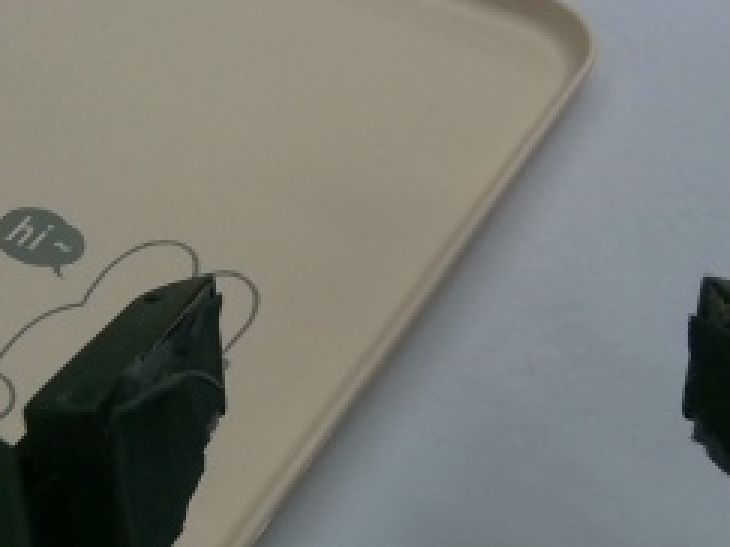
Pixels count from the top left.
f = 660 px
**Question:** Can you estimate how far pixel (139, 533) is from pixel (28, 55)? In inches, please.
**Answer:** 9 inches

**Question:** Which is nearer in depth, pixel (28, 55) or pixel (139, 533)?
**Answer:** Pixel (139, 533)

**Question:** What is the range offset of pixel (509, 34) behind pixel (247, 491)? In inches, please.
**Answer:** 4 inches

**Question:** pixel (334, 118) vs pixel (671, 238), which is further away
**Answer:** Pixel (334, 118)

**Question:** How far off is pixel (485, 362) from whoever took this picture? In inches, please.
**Answer:** 7 inches

**Question:** What distance separates pixel (509, 34) from pixel (247, 491)? In inches, please.
**Answer:** 8 inches

